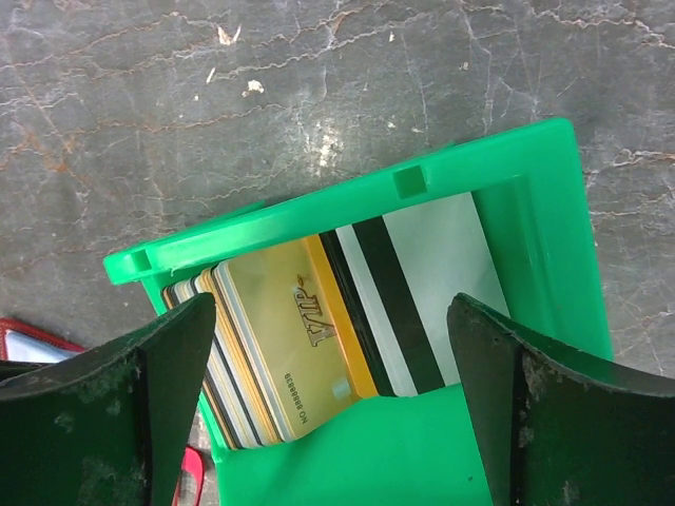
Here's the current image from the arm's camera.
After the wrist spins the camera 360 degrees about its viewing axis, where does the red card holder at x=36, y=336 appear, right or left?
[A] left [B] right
[A] left
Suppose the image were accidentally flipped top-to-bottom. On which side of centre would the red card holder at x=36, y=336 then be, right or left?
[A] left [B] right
[A] left
